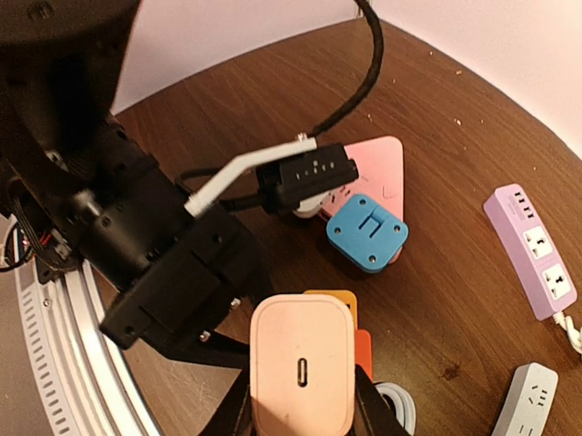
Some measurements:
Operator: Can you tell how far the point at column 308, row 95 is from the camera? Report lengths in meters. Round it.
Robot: roughly 0.44 m
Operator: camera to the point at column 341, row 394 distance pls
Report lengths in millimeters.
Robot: roughly 71 mm
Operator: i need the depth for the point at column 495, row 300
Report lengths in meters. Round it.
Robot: roughly 0.27 m
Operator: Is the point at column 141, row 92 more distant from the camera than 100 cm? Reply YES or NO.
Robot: NO
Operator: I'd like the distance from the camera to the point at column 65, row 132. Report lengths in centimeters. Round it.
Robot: roughly 8 cm
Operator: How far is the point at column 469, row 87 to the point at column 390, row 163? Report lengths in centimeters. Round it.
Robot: roughly 31 cm
